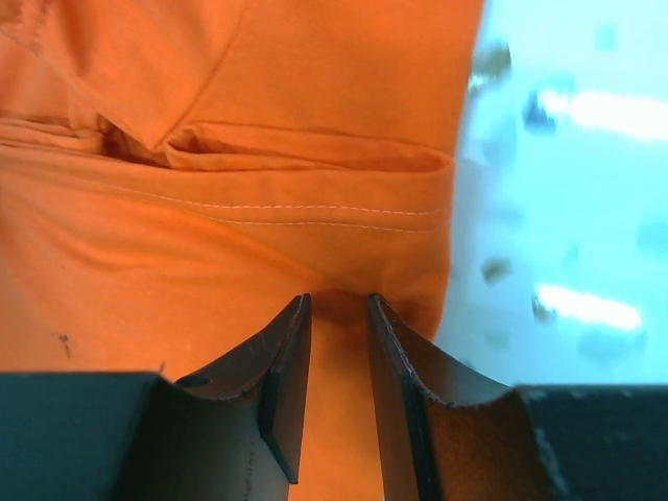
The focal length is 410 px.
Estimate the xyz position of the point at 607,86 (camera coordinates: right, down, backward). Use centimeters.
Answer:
(7.3, -4.7, -11.2)

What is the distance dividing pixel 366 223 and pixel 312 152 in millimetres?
30

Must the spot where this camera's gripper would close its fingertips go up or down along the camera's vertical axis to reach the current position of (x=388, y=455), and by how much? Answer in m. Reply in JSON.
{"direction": "down", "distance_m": 0.026}

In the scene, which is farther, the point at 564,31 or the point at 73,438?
the point at 564,31

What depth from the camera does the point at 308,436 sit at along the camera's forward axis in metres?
0.159

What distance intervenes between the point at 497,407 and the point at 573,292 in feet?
0.366

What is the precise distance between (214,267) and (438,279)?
3.26 inches

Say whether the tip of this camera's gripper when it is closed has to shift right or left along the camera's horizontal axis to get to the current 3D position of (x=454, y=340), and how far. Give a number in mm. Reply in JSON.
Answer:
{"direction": "right", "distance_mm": 41}

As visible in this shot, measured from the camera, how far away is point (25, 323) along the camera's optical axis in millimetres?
199

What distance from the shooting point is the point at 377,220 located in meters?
0.127

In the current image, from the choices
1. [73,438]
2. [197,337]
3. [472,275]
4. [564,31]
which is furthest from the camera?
[197,337]

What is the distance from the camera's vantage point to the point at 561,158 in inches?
4.73

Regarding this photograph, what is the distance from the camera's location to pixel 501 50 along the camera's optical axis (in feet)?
0.380

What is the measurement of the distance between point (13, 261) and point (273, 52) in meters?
0.160

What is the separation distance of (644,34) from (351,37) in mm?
78

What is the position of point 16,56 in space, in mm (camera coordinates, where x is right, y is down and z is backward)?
(-133, -81, -165)

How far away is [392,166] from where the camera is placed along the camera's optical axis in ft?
0.416

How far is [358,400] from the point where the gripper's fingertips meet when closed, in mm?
36

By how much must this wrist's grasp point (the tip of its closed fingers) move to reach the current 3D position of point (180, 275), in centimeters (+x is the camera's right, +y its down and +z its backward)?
(-6.2, -1.1, -1.1)

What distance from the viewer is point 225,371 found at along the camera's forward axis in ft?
0.262

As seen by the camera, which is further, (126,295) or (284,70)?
(126,295)

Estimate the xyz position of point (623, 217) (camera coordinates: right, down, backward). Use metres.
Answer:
(0.083, -0.012, -0.120)

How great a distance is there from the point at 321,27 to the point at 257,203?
2.28 inches

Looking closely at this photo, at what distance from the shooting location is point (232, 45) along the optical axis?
0.434 ft

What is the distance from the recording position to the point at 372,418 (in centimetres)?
15.1

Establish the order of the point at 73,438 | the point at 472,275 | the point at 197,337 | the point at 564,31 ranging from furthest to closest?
the point at 197,337 > the point at 472,275 > the point at 564,31 > the point at 73,438
